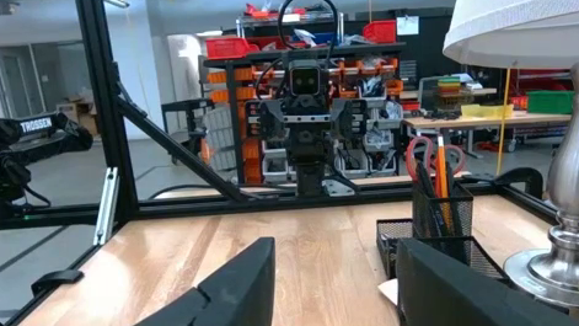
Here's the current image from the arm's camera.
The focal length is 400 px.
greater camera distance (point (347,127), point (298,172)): Point (298,172)
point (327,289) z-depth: 47.5 centimeters
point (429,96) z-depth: 274.6 centimeters
